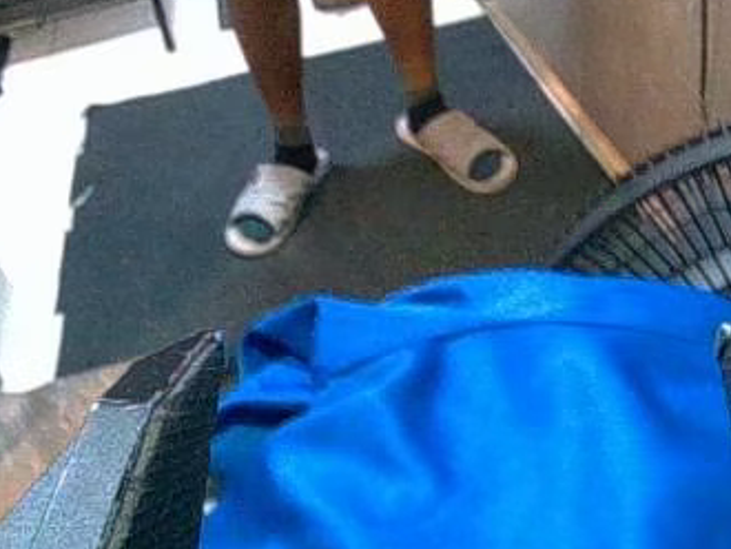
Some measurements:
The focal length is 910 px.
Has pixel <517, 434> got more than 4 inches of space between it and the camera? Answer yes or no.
Yes

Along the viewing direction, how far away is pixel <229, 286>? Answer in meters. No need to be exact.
1.24

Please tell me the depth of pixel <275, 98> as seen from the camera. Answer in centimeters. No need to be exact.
129

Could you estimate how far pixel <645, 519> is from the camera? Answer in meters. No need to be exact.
0.22

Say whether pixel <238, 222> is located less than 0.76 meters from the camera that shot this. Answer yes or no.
No

